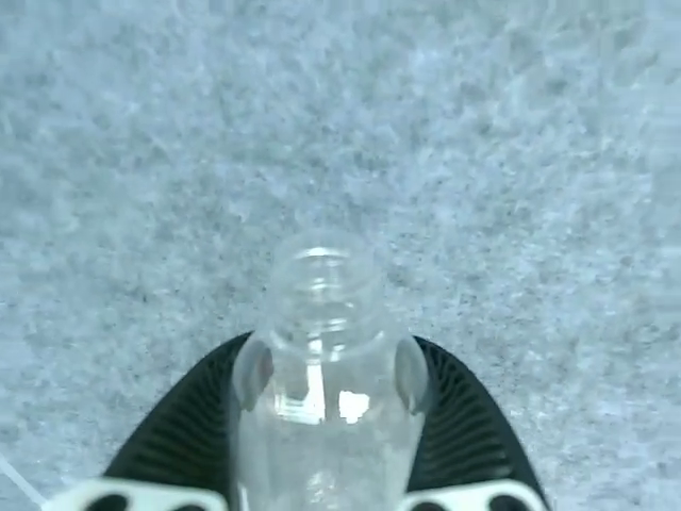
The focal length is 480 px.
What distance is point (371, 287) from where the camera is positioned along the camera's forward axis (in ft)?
0.43

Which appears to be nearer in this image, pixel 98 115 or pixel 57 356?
pixel 98 115

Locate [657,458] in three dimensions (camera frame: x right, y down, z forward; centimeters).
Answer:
(10.2, 6.8, 16.1)

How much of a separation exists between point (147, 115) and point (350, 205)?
0.06 m

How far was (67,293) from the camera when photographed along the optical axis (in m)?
0.15

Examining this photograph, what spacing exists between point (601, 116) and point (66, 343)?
17.7 cm

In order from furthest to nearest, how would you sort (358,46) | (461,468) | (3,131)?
(3,131) → (358,46) → (461,468)

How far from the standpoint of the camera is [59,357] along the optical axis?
0.564 feet

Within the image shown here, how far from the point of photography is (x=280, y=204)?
12.8 cm

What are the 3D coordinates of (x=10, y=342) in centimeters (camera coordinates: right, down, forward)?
(-12.3, 3.1, 17.1)

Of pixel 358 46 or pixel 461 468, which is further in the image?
pixel 358 46

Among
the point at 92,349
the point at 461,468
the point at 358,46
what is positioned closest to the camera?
the point at 461,468

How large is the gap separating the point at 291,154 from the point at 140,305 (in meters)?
0.07

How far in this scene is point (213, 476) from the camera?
80mm

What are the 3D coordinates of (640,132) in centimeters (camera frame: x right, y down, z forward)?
(6.4, -2.7, 10.7)

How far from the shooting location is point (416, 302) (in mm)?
138

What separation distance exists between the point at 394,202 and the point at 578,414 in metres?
0.09

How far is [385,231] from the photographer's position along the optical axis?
0.419ft

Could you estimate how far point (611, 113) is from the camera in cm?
10.6

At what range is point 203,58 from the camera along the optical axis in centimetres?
11.0

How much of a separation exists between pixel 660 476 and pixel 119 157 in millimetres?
201

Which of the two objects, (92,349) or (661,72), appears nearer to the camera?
(661,72)

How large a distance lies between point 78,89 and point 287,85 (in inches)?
2.09
